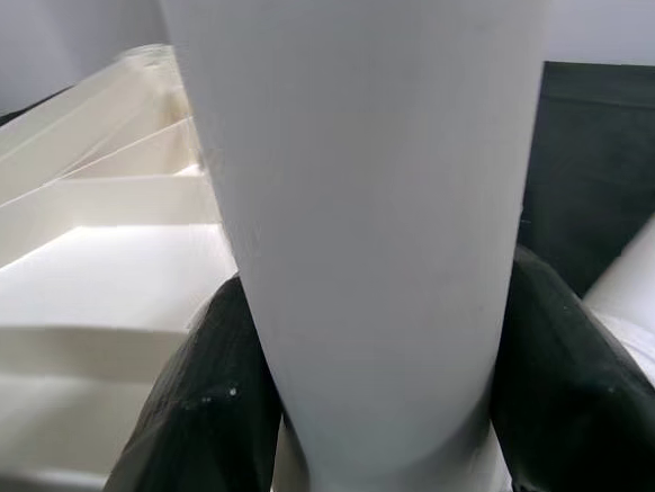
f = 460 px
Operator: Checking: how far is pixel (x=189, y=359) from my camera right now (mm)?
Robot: around 62mm
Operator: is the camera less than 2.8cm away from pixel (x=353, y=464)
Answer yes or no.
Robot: no
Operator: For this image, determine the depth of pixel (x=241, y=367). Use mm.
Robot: around 60mm
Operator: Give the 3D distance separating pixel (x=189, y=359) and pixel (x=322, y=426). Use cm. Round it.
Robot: around 2cm
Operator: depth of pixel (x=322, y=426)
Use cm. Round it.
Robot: around 7cm
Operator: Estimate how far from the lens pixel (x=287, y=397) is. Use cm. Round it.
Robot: around 7cm
